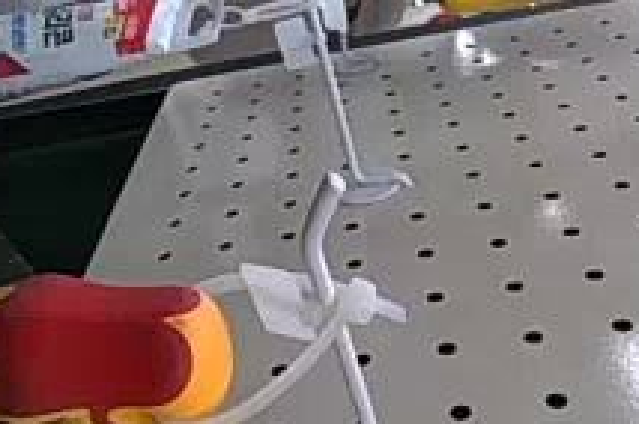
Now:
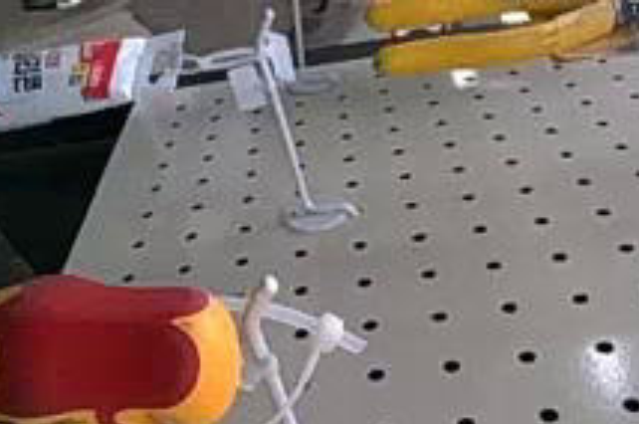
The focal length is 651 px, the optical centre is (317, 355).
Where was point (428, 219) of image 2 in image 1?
[492, 188]
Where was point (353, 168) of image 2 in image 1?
[404, 142]
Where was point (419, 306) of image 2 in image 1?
[490, 275]
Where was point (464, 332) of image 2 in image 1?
[544, 302]
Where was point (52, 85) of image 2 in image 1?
[84, 38]
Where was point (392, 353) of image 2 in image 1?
[463, 326]
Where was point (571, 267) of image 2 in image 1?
out of view
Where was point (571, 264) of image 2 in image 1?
out of view
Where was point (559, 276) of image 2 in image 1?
out of view
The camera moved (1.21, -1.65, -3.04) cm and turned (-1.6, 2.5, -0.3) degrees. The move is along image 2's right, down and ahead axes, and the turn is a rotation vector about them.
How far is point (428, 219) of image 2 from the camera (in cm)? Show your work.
In image 1: (492, 188)
Lens distortion: small
Corrected for the turn = (492, 188) rotated by (1.6, -2.5, 0.3) degrees = (464, 171)
Disparity in y = 171 - 219 = -48 px
Pixels from centre = 171 - 355 = -184 px
Depth = (focal length × move down - pixels from centre × move ahead) / disparity = (651 × (-1.65) - (-184) × (-3.04)) / (-48) = (-1074.15 - 559.36) / (-48) = -1633.51 / (-48) = 34.0 cm
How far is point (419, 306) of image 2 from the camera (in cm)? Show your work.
In image 1: (490, 275)
Lens distortion: small
Corrected for the turn = (490, 275) rotated by (1.6, -2.5, 0.3) degrees = (461, 258)
Disparity in y = 258 - 306 = -48 px
Pixels from centre = 258 - 355 = -97 px
Depth = (focal length × move down - pixels from centre × move ahead) / disparity = (651 × (-1.65) - (-97) × (-3.04)) / (-48) = (-1074.15 - 294.88) / (-48) = -1369.03 / (-48) = 28.5 cm
